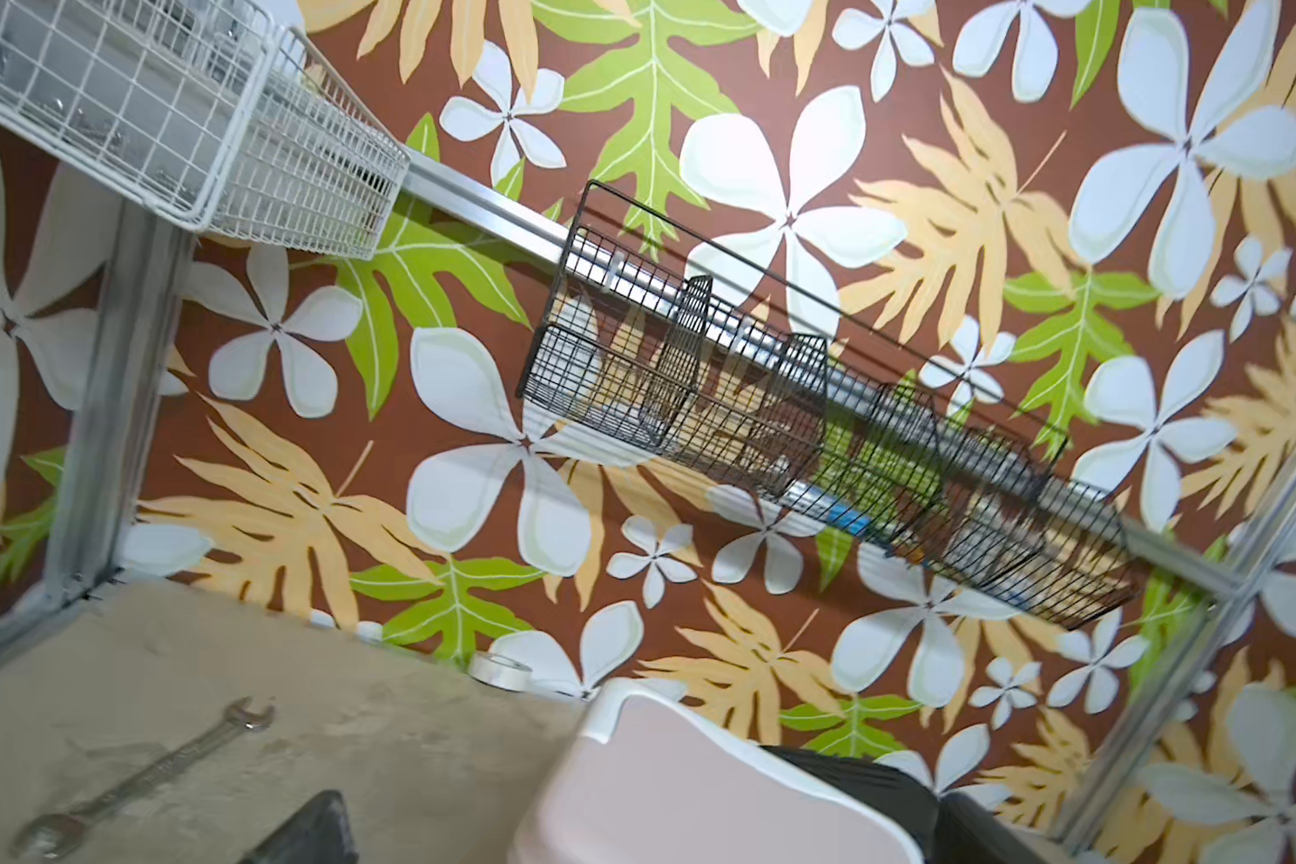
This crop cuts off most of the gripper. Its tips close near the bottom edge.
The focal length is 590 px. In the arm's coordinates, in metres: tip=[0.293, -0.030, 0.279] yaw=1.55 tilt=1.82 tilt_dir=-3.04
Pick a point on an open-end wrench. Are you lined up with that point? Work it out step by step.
Open-end wrench: at (55, 834)
Spot straight below the gripper: below the picture
Gap right in the picture ~ -0.220 m
Gap up in the picture ~ 0.185 m
Picture right, in the arm's axes = (cos(yaw), sin(yaw)) = (cos(1.55), sin(1.55)) = (0.021, 1.000)
Picture up, in the arm's axes = (-sin(yaw), cos(yaw)) = (-1.000, 0.021)
Move = gap right * picture right + gap up * picture up = -0.220 * (0.021, 1.000) + 0.185 * (-1.000, 0.021) = (-0.190, -0.216) m
Goal = tip + move = (0.293, -0.030) + (-0.190, -0.216) = (0.103, -0.246) m
Length of the move = sqrt((-0.190)**2 + (-0.216)**2) = 0.288 m
Lined up (within 0.02 m)? 0.288 >= 0.02, so no
